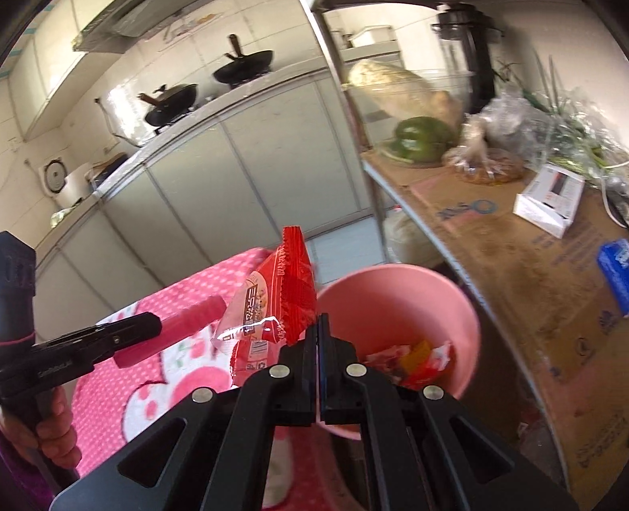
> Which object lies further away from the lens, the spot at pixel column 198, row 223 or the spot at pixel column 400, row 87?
The spot at pixel column 198, row 223
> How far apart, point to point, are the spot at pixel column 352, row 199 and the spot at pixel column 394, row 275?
0.839 meters
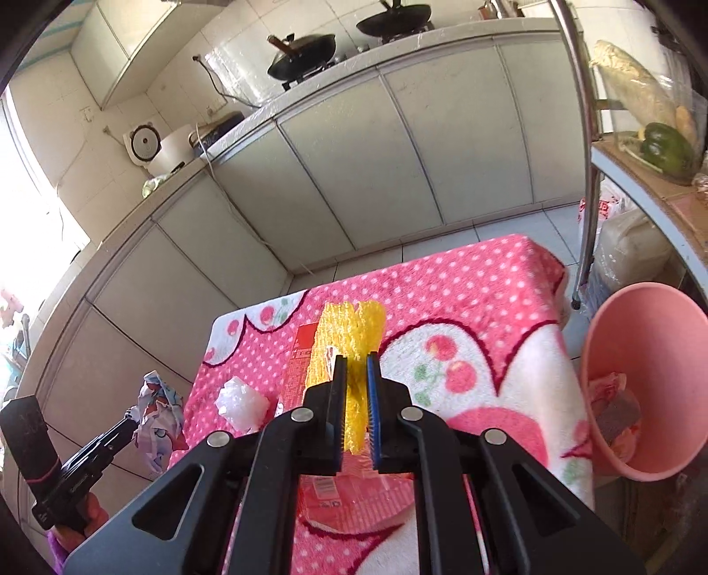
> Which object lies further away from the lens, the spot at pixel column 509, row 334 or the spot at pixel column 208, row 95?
The spot at pixel column 208, row 95
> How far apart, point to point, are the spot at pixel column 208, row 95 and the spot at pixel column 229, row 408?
1.727 meters
